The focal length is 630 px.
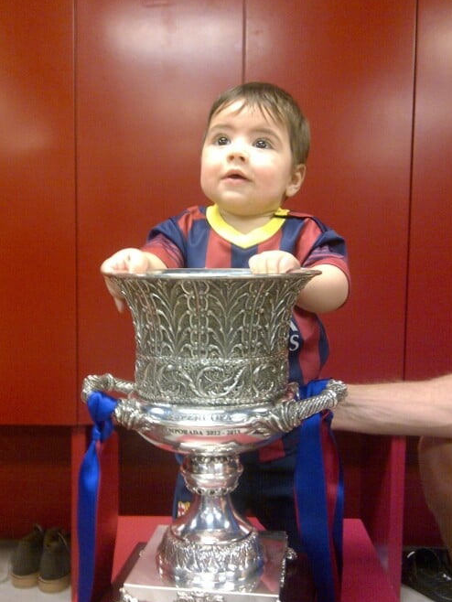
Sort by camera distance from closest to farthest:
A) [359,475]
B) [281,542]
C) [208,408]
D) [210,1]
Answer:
1. [208,408]
2. [281,542]
3. [210,1]
4. [359,475]

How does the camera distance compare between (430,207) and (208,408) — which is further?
(430,207)

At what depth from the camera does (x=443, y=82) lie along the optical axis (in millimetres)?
1737

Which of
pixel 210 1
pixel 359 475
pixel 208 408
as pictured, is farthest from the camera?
pixel 359 475

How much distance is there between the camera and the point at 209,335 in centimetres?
73

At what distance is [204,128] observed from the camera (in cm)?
173

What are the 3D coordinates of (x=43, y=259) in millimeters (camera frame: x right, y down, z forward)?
(-512, -117, 1774)

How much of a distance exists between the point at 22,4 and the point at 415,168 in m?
1.16

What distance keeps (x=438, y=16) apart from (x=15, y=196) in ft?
4.10

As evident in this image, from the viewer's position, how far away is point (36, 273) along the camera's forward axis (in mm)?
1776

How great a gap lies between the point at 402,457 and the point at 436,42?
114 centimetres

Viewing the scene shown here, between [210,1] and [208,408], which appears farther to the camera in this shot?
[210,1]

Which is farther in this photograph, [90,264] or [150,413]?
[90,264]

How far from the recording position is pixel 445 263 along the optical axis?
69.9 inches

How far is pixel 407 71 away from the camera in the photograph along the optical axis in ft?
5.66

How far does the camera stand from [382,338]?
1.79 meters

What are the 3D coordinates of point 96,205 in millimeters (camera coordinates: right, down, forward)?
(-359, -265, 1757)

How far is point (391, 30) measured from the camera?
1.71 m

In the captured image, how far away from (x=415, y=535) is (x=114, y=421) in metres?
1.59

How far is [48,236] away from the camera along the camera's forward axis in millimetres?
1766

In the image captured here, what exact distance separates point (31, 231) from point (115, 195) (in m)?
0.26

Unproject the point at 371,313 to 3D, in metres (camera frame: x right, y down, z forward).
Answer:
(0.41, 0.03, 1.78)

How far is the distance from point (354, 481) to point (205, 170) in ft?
4.78
